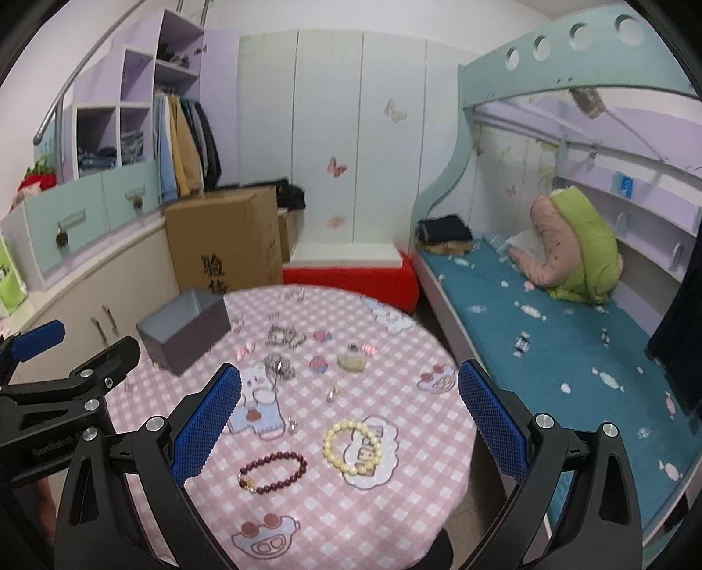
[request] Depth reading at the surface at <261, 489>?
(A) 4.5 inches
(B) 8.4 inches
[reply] B
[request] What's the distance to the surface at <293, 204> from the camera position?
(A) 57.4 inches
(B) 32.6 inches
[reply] A
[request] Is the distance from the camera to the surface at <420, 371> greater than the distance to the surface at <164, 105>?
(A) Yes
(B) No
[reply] B
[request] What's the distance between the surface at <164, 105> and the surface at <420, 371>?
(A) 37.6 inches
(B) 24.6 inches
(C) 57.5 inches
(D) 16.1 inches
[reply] C
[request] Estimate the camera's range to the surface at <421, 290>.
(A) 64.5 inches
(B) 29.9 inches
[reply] A
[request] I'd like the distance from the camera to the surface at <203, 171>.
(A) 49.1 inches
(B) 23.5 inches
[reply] A
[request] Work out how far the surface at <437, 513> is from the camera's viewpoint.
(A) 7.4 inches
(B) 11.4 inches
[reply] A
